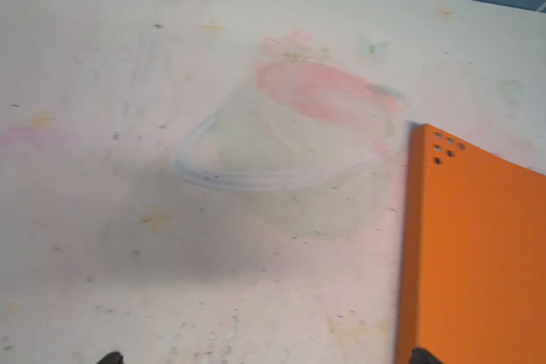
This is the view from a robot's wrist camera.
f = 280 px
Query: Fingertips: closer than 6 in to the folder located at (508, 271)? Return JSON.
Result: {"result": false}
